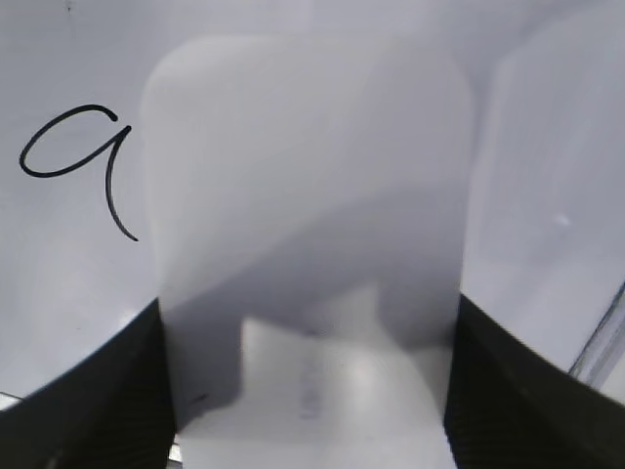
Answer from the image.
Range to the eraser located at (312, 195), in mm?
88 millimeters
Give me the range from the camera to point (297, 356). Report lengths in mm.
98 millimeters
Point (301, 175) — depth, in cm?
8.7 centimeters
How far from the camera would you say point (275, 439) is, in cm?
10.5 centimeters
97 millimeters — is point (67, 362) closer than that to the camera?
No
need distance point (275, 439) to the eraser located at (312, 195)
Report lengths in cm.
5.5 centimeters
